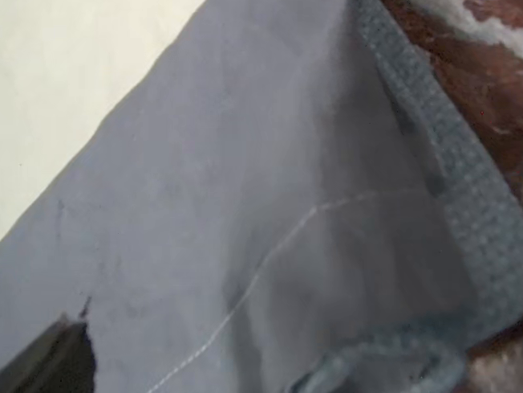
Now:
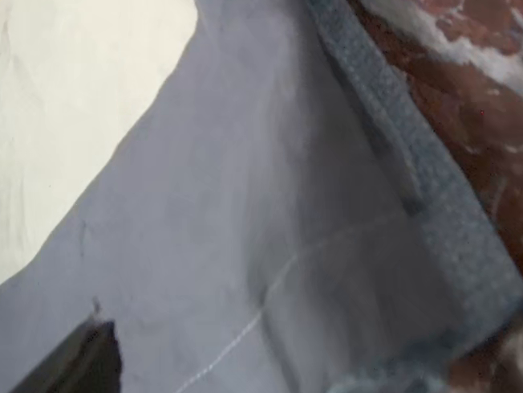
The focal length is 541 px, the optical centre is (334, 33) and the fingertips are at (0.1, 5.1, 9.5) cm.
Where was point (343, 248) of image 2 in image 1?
[366, 209]
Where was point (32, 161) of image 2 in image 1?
out of view
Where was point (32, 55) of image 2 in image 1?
[2, 24]
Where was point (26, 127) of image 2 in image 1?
out of view
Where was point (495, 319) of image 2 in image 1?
out of view
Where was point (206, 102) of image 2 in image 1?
[214, 73]
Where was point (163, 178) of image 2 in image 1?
[157, 157]
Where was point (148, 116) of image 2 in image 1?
[141, 89]
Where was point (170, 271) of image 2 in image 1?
[163, 254]
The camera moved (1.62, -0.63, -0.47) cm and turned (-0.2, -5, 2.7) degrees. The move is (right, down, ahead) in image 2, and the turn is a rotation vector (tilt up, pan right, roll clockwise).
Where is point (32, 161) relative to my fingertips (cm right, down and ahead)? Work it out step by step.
Same point in image 1: out of view, so can't triangulate
Depth by eye ≈ 21.3 cm
Right of the camera ≈ -11.9 cm
Down from the camera ≈ 4.7 cm
From the fingertips = (right, down, depth) - fingertips = (-11.9, 4.7, 21.3) - (0.1, 5.1, 9.5) = (-12.0, -0.4, 11.8) cm
Between the fingers? no
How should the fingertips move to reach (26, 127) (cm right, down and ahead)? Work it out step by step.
Same point in image 1: out of view, so can't triangulate
Depth by eye ≈ 22.0 cm
Right of the camera ≈ -12.5 cm
Down from the camera ≈ 3.5 cm
From the fingertips = (right, down, depth) - fingertips = (-12.5, 3.5, 22.0) - (0.1, 5.1, 9.5) = (-12.6, -1.6, 12.5) cm
Between the fingers? no
